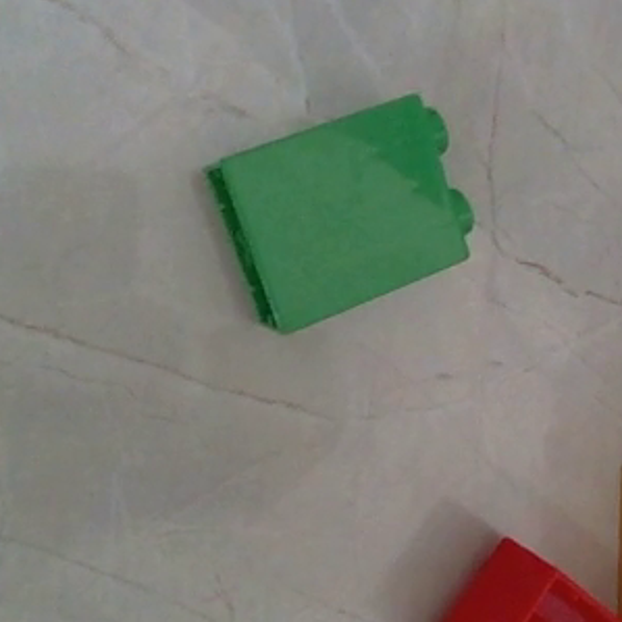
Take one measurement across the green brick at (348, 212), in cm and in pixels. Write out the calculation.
Real span ~ 3.1 cm
Edge pixels: (317, 127), (379, 294)
Apparent span = sqrt((379 - 317)**2 + (294 - 127)**2) = 178 px
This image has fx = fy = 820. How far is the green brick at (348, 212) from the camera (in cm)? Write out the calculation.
Distance from the camera = focal length * real span / apparent span = 820 * 3.1 / 178 = 14.3 cm
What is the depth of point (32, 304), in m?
0.139
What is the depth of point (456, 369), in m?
0.168
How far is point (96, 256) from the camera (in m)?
0.142
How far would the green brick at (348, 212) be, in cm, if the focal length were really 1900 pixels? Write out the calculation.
Distance from the camera = focal length * real span / apparent span = 1900 * 3.1 / 178 = 33.1 cm
